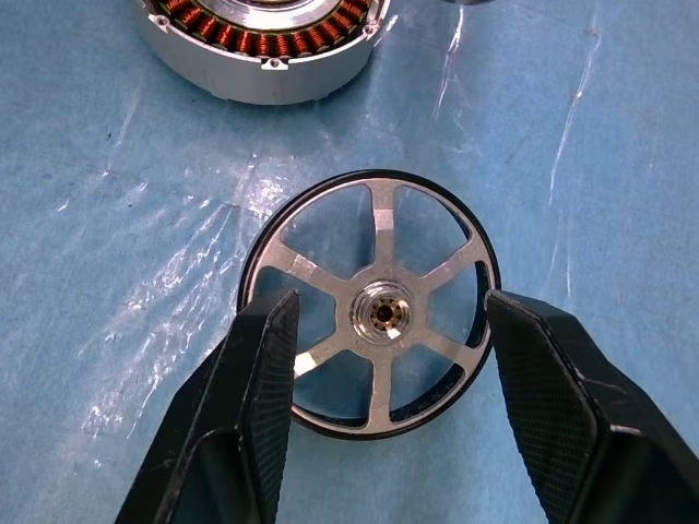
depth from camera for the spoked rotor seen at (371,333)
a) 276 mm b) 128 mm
b) 128 mm
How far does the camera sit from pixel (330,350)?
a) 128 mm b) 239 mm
a) 128 mm
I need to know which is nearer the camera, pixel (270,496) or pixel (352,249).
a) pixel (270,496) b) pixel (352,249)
a) pixel (270,496)
